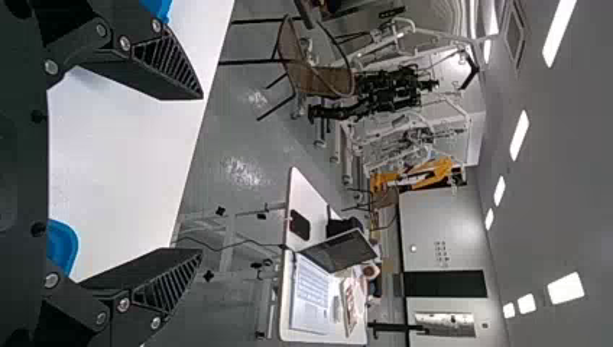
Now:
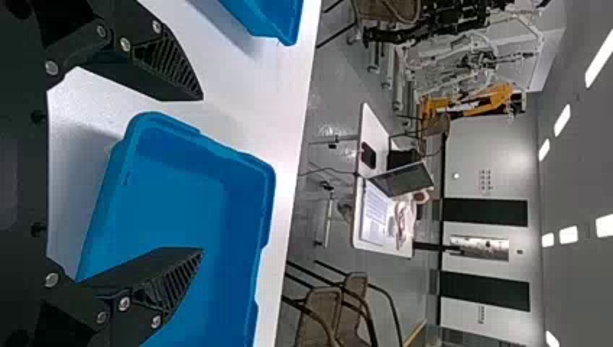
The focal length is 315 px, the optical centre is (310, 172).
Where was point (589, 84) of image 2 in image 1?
[514, 157]
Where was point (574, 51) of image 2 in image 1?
[497, 130]
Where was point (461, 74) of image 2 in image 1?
[405, 149]
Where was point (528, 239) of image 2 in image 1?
[490, 311]
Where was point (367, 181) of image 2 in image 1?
[299, 255]
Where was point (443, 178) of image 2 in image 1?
[401, 251]
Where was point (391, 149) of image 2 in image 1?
[330, 219]
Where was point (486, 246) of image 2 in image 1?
[452, 322]
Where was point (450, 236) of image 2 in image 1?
[415, 313]
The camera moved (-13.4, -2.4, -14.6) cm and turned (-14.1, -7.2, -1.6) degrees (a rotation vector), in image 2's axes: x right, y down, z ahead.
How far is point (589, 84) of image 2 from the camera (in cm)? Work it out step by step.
Same point in image 1: (514, 157)
Lens distortion: small
With the camera's turn undone = (514, 157) rotated by (14.1, 7.2, 1.6) degrees = (588, 78)
Shift in y = 78 - 84 = -6 px, too small to triangulate
Estimated depth ≈ 460.6 cm
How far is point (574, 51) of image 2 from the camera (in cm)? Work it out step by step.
Same point in image 1: (497, 130)
Lens distortion: small
With the camera's turn undone = (497, 130) rotated by (14.1, 7.2, 1.6) degrees = (574, 45)
Shift in y = 45 - 51 = -6 px, too small to triangulate
Estimated depth ≈ 520.6 cm
